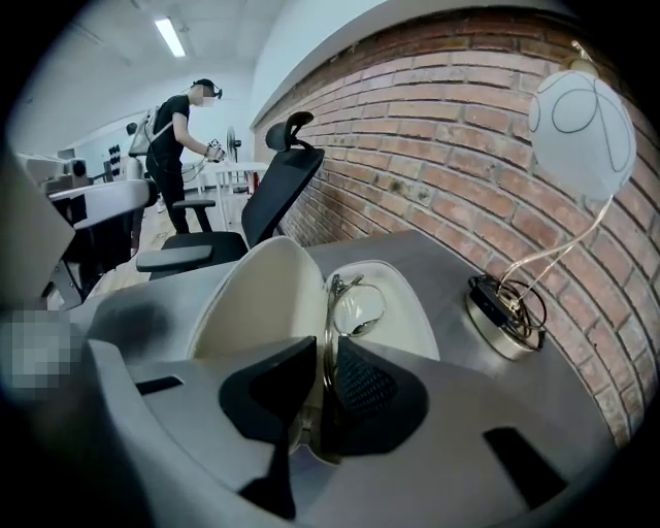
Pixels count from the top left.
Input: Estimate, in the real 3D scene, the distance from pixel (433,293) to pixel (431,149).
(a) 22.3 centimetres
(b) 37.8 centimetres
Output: (b)
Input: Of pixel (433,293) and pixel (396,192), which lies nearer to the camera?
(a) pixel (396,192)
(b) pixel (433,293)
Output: (b)
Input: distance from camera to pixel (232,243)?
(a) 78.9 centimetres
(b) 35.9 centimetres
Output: (a)
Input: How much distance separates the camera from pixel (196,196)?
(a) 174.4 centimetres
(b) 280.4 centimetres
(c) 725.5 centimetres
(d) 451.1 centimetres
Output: (b)
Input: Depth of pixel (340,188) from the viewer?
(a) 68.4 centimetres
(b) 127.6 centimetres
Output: (a)
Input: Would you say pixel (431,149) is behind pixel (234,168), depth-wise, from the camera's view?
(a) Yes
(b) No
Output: (b)
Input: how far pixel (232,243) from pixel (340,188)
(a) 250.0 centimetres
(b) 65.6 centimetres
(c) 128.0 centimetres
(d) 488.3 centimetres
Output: (b)
